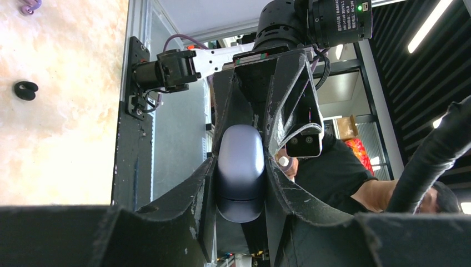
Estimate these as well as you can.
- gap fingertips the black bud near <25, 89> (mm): 328
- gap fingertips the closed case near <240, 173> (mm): 31
